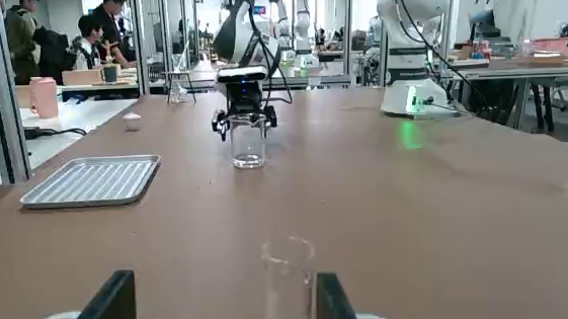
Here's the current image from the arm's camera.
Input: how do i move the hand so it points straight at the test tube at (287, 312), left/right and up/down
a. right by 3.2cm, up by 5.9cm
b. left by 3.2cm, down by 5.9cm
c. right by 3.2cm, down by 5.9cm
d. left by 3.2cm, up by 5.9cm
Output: c.
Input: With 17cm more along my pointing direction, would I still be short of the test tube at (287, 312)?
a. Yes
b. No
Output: b.
